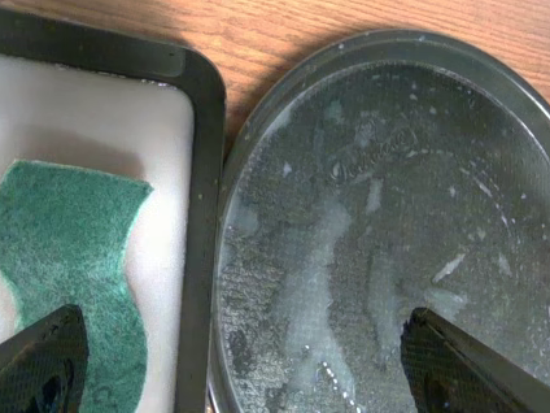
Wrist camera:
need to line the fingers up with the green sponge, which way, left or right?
left

